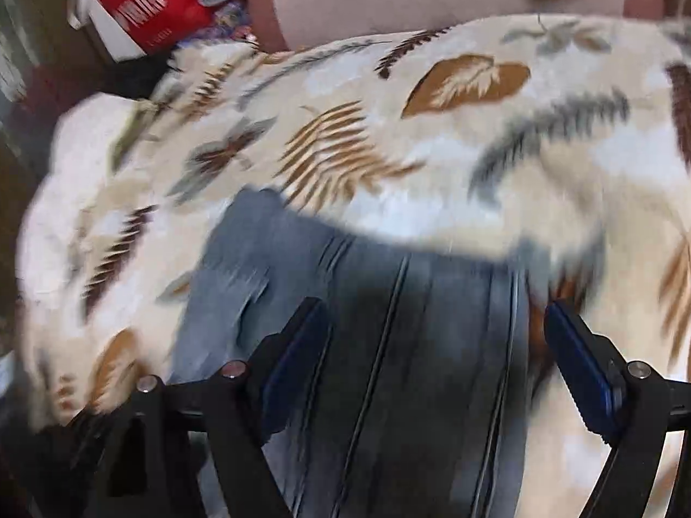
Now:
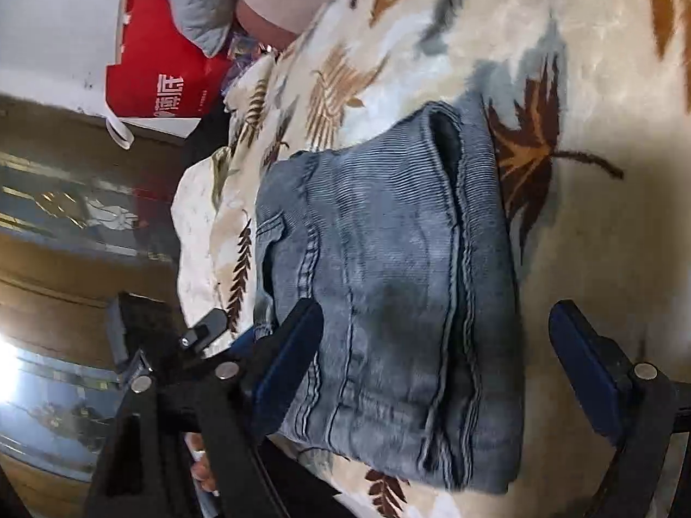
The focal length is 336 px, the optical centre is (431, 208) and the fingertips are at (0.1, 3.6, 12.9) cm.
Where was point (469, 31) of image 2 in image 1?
[520, 201]
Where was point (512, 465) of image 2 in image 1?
out of view
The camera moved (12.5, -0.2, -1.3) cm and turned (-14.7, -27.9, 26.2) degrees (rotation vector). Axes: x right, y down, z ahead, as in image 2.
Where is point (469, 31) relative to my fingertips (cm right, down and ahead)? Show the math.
In image 1: (520, 201)
Lens distortion: significant, but it mostly cancels in the depth
Corrected for the turn = (520, 201) rotated by (14.7, 27.9, -26.2) degrees = (706, -5)
Shift in x = 706 − 469 = 237 px
Pixels from centre = 706 − 431 = 275 px
Depth = (focal length × move right − pixels from centre × move ahead) ÷ shift = (336 × 12.5 − 275 × (-1.3)) ÷ 237 = (4200 − (-357.5)) ÷ 237 = 4557.5 ÷ 237 = 19.2 cm
Right of the camera ≈ 2.4 cm
Down from the camera ≈ -11.3 cm
Offset = (right, down, depth) − fingertips = (2.4, -11.3, 19.2) − (0.1, 3.6, 12.9) = (2.3, -14.9, 6.3) cm
If I closed now, would that point be between the fingertips? no
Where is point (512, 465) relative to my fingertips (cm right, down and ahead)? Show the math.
In image 1: out of view, so can't triangulate
Depth ≈ 11.0 cm
Right of the camera ≈ 3.5 cm
Down from the camera ≈ 11.1 cm
Offset = (right, down, depth) − fingertips = (3.5, 11.1, 11.0) − (0.1, 3.6, 12.9) = (3.4, 7.5, -1.9) cm
If I closed now, would that point be between the fingertips? no
